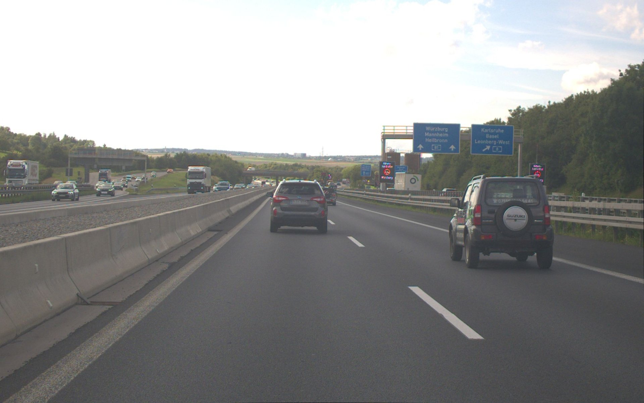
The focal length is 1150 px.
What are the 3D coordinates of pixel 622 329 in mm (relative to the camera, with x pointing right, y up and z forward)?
(3269, -1419, 12405)

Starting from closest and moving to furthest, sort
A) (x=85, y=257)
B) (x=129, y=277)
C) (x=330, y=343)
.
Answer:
1. (x=330, y=343)
2. (x=85, y=257)
3. (x=129, y=277)

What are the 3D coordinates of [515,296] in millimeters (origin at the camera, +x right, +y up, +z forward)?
(2755, -1391, 16207)

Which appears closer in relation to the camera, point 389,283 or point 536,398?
point 536,398

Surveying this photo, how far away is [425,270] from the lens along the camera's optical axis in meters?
21.0

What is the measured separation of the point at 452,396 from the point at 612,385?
4.43 ft

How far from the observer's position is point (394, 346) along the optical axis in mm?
11139

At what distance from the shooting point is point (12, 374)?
31.1 ft

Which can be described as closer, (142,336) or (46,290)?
(142,336)

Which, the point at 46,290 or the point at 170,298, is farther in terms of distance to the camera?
the point at 170,298

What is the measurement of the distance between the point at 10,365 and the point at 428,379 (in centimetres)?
363

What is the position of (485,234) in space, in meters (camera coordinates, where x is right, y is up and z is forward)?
(2.98, -0.67, 20.67)

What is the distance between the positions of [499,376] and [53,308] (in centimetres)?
546

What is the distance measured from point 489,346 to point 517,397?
8.95 feet

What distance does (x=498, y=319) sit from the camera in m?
13.4

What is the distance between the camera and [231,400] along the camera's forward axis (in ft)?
26.9

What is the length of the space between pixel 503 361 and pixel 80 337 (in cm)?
442

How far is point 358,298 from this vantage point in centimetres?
1573

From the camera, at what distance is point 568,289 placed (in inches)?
694

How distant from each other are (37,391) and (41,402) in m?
0.45

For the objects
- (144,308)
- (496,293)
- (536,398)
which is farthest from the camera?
(496,293)

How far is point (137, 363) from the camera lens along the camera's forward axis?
392 inches

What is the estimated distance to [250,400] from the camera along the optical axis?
325 inches
